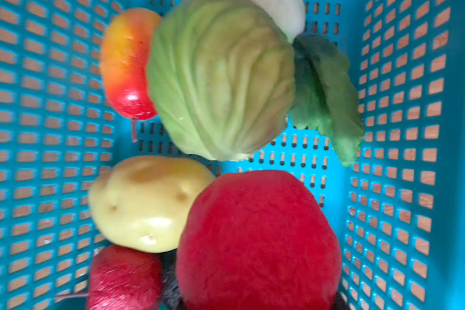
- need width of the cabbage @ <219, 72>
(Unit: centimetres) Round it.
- About 9 centimetres.
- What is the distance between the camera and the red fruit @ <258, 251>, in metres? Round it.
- The depth is 0.07 metres.
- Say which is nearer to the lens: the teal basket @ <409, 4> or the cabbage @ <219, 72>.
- Looks like the cabbage.
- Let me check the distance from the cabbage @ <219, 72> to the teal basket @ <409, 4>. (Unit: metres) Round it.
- Best guess: 0.12 metres.
